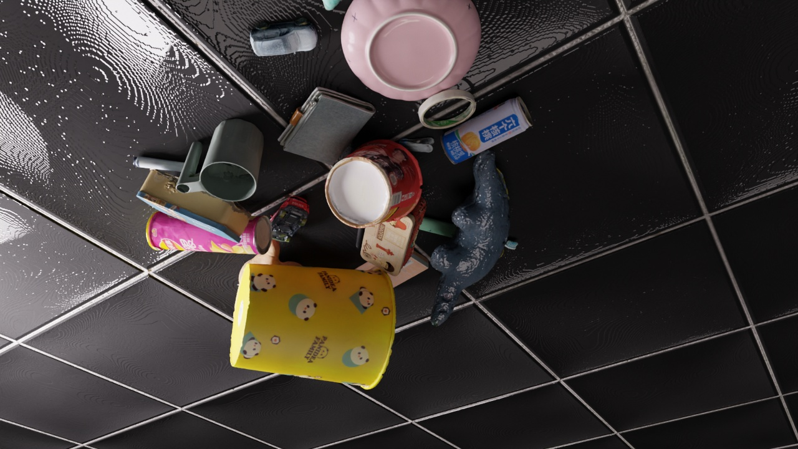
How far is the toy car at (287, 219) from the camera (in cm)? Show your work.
Edges: (306, 200), (272, 237)
Real span ≈ 9.2 cm
Apparent span = √((306 − 272)² + (237 − 200)²) = 50 px
Focal length ≈ 570 px
Depth = focal length × real span ÷ apparent span = 570 × 9.2 ÷ 50 = 104.9 cm
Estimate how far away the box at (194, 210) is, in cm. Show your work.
Edges: (143, 182), (244, 230)
Real span ≈ 18.3 cm
Apparent span = √((244 − 143)² + (230 − 182)²) = 112 px
Depth = focal length × real span ÷ apparent span = 570 × 18.3 ÷ 112 = 93.1 cm
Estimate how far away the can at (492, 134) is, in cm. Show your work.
Edges: (444, 151), (527, 109)
Real span ≈ 14.4 cm
Apparent span = √((527 − 444)² + (151 − 109)²) = 93 px
Depth = focal length × real span ÷ apparent span = 570 × 14.4 ÷ 93 = 88.3 cm
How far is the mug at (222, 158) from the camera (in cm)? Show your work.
Edges: (238, 118), (220, 199)
Real span ≈ 12.9 cm
Apparent span = √((238 − 220)² + (199 − 118)²) = 83 px
Depth = focal length × real span ÷ apparent span = 570 × 12.9 ÷ 83 = 88.6 cm
